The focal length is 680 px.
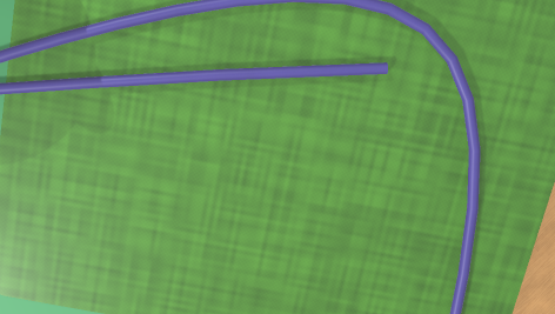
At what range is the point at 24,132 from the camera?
1.040ft

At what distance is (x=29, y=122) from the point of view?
316mm

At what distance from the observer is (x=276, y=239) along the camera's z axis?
1.096ft

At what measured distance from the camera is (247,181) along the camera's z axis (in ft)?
1.07

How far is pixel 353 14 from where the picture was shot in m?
0.32

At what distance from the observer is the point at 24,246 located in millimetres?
328

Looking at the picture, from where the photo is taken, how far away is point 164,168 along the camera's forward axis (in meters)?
0.32

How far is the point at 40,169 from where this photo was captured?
0.32m

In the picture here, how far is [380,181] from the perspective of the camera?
33.1 cm

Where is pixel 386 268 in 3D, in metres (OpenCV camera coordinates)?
(0.054, 0.056, 0.340)
